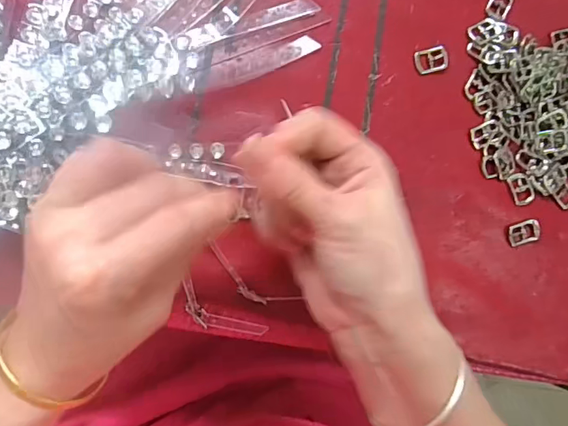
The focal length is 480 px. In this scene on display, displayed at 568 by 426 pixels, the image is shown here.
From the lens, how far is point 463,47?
0.314 metres

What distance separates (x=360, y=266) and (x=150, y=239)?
0.085 metres

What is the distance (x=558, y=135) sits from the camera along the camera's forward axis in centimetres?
32.2

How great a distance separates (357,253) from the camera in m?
0.198

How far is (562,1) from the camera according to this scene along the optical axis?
335mm

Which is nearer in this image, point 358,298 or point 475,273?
point 358,298

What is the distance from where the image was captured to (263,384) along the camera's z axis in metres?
0.409

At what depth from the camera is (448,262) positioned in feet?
1.049

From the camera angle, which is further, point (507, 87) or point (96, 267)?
point (507, 87)

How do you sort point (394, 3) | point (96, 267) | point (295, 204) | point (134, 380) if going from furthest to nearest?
point (134, 380) > point (394, 3) > point (295, 204) > point (96, 267)

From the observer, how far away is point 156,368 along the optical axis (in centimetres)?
41.2

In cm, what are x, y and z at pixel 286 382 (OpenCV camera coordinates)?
(0.1, 14.4, 41.0)

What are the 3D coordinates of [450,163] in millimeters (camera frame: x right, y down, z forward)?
(104, -31, 313)

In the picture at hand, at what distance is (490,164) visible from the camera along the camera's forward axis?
12.42 inches

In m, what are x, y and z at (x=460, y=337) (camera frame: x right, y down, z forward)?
(0.113, 0.081, 0.323)

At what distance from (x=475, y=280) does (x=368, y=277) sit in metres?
0.152

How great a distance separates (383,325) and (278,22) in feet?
0.603

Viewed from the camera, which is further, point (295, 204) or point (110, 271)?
point (295, 204)

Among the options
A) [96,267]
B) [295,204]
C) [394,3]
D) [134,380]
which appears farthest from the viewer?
[134,380]

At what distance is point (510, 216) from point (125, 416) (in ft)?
1.082

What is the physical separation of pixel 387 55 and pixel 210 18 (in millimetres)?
110

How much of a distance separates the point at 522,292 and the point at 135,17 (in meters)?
0.293

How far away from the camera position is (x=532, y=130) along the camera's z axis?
320mm
